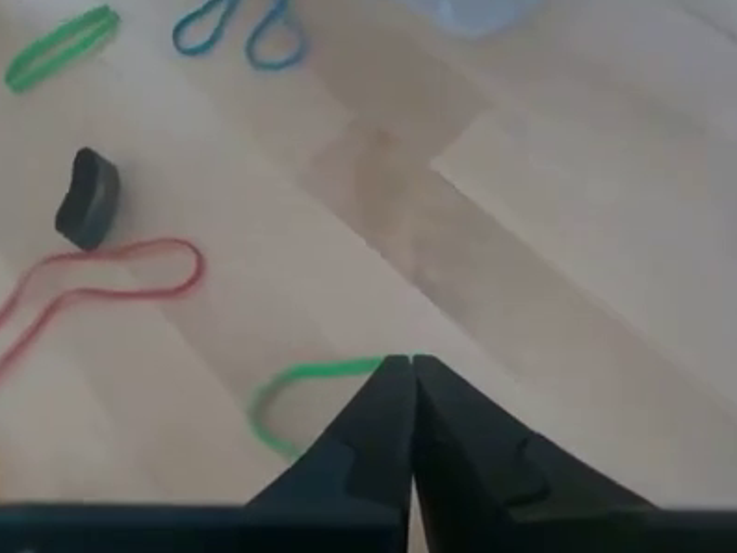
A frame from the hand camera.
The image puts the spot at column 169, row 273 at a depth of 29.6 centimetres.
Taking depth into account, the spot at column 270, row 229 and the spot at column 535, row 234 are 12.5 centimetres apart.
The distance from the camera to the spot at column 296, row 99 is 32.2 centimetres.
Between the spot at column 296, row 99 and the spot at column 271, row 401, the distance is 16.1 centimetres.
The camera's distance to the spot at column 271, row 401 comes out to 26.2 centimetres.
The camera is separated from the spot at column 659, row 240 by 25.9 centimetres.
